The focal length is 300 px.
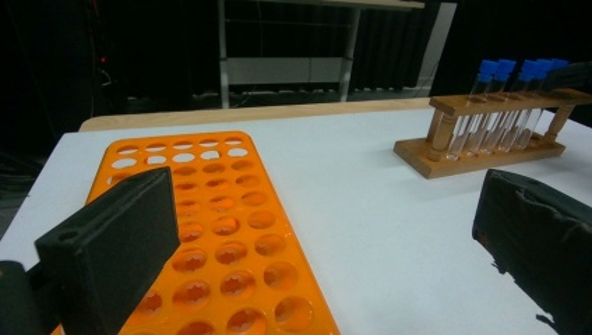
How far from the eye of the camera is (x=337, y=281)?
21.9 centimetres

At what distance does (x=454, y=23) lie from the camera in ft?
4.418

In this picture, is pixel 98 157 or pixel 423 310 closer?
pixel 423 310

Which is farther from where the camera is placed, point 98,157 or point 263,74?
point 263,74

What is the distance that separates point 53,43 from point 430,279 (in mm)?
1398

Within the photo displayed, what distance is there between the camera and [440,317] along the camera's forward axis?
0.201m

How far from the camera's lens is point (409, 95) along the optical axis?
2551 millimetres

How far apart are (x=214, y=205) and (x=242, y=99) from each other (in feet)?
6.635

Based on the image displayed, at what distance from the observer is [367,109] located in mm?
573

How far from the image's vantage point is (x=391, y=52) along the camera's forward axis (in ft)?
7.978

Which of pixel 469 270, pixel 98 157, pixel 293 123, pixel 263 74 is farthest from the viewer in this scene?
pixel 263 74

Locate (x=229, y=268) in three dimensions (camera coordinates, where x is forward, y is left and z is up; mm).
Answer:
(162, 35, -54)

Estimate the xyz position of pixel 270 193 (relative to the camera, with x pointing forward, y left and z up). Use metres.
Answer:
(0.220, 0.019, -0.018)

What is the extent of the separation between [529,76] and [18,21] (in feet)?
4.464

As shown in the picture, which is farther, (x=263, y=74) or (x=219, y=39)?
(x=263, y=74)

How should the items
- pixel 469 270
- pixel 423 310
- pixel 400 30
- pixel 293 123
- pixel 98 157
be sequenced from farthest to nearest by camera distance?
pixel 400 30, pixel 293 123, pixel 98 157, pixel 469 270, pixel 423 310

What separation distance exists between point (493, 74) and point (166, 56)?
1.603m

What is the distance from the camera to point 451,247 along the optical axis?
256 millimetres

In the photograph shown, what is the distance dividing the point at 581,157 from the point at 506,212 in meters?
0.493

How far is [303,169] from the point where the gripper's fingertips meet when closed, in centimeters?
22.8

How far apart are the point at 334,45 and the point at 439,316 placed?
87.13 inches

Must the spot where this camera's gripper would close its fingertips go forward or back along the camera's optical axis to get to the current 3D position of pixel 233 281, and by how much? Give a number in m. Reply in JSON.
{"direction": "forward", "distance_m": 0.045}

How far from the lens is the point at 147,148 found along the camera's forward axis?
26.5 centimetres

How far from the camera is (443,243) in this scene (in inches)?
10.20

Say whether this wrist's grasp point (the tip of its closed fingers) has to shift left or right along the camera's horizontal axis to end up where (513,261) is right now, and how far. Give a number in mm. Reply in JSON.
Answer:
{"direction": "right", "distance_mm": 44}

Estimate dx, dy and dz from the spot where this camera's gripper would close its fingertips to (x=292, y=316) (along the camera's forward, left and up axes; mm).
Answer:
(31, 11, -63)

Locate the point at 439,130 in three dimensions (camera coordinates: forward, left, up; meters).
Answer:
(0.334, -0.158, 0.042)
